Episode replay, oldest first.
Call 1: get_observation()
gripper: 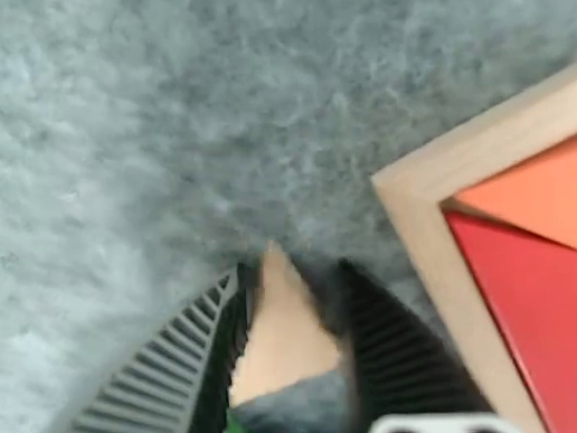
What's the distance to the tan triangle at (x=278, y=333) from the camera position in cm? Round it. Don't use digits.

eleven centimetres

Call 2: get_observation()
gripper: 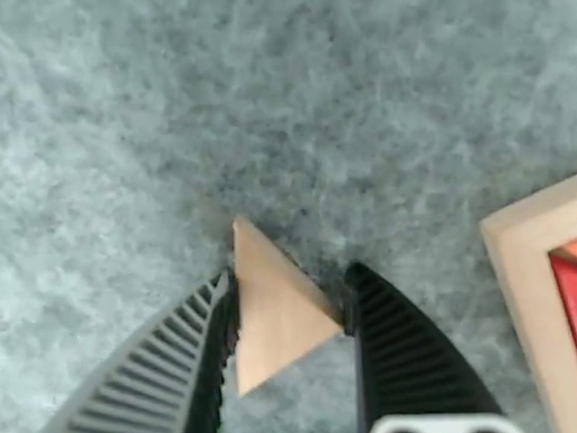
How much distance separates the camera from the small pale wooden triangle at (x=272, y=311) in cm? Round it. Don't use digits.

eleven centimetres

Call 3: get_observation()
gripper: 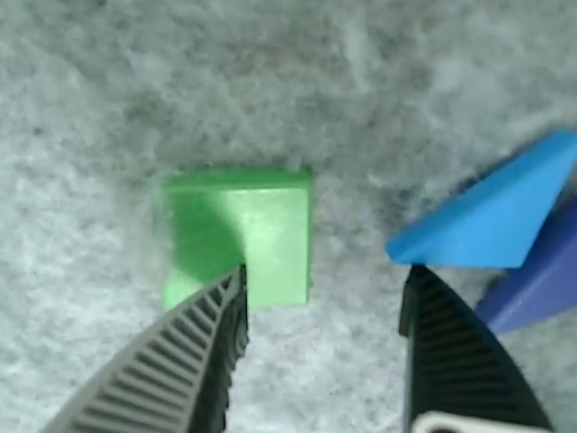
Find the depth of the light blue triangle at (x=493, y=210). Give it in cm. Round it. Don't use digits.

eleven centimetres

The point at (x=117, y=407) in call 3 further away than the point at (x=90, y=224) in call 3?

no

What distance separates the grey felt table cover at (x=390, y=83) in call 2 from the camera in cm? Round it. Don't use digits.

ten centimetres

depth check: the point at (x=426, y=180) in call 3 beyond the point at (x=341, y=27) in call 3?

yes

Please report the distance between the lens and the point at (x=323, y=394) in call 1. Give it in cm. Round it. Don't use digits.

thirteen centimetres

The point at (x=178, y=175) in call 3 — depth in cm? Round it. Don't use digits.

ten centimetres

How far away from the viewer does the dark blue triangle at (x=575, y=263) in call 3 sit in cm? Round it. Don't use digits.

twelve centimetres

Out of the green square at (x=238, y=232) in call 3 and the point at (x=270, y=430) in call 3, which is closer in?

the green square at (x=238, y=232) in call 3

